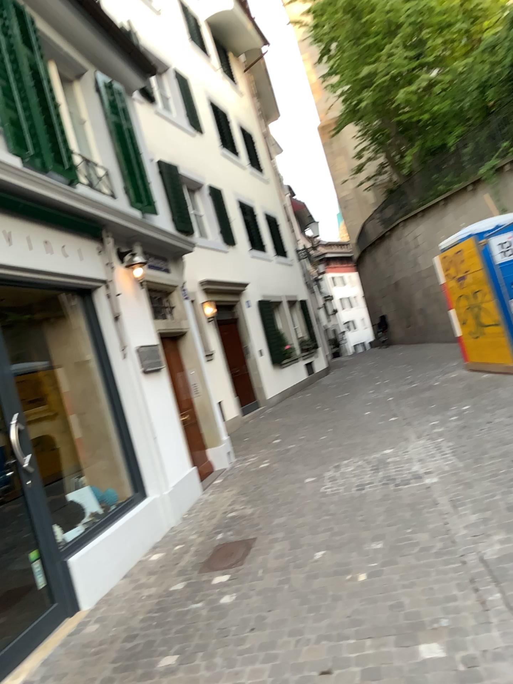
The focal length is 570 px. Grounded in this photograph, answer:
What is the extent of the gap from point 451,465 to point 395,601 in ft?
7.35

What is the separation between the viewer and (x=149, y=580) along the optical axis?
4.12 m

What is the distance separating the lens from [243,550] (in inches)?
166

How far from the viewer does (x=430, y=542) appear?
350cm

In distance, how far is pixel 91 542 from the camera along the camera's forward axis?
426 centimetres

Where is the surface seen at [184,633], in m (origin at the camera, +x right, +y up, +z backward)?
(-0.41, -1.64, -3.18)

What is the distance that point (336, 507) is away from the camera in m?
4.60

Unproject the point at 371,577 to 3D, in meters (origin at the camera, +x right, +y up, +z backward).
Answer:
(0.65, -1.35, -3.25)

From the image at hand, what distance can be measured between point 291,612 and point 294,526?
4.35 ft

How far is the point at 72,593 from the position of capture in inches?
151

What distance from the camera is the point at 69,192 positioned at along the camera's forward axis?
15.4 ft

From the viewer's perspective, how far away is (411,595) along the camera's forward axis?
2930 mm

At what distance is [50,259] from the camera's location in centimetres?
455

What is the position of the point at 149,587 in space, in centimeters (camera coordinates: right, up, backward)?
(-75, -173, -397)
